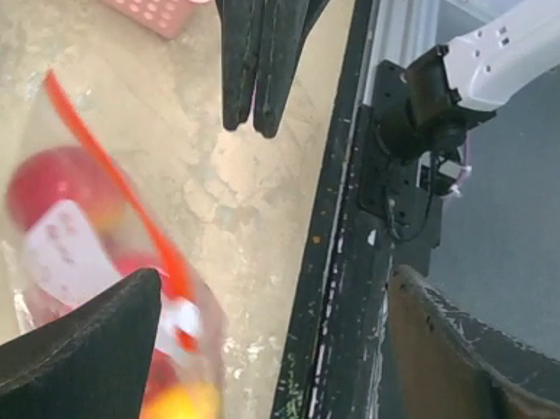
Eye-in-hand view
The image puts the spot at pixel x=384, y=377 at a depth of 556 mm.
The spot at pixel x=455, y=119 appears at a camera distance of 524 mm.
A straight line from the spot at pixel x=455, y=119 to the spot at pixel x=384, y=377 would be 261 mm long.
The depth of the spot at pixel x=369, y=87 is 660 mm.
